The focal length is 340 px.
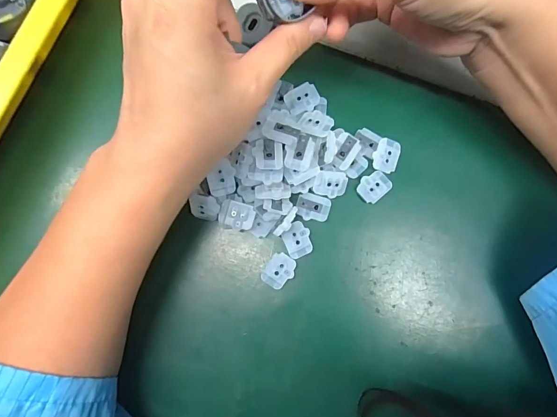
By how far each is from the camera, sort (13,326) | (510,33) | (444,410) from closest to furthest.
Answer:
(510,33) < (13,326) < (444,410)

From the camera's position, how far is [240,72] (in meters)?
0.158

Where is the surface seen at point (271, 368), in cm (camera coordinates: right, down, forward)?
(-0.3, 9.7, 21.1)

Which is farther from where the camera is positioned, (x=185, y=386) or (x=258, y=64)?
(x=185, y=386)

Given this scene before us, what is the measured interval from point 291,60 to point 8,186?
0.638 ft

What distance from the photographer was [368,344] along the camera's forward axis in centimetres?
21.7

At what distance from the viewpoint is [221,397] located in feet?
0.693

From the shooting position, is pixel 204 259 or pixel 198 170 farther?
pixel 204 259

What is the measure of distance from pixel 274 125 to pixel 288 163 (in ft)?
0.079

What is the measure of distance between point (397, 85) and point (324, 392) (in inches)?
8.13

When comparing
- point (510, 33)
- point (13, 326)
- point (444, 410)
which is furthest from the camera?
point (444, 410)

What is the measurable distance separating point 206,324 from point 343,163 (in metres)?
0.130

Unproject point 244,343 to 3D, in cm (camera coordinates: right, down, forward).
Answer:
(-2.0, 8.2, 21.3)

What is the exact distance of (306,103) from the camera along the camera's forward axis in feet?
0.723

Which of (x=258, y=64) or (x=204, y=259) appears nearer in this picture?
(x=258, y=64)

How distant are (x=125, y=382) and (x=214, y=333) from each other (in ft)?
0.180

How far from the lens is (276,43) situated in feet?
0.547

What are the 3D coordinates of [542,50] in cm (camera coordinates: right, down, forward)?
(12.1, -7.3, 14.6)

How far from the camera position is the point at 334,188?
0.216 m

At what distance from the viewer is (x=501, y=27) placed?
0.148 meters

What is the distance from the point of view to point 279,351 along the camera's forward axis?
0.213m

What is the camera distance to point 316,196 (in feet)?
0.715

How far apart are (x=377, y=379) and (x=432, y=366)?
37mm
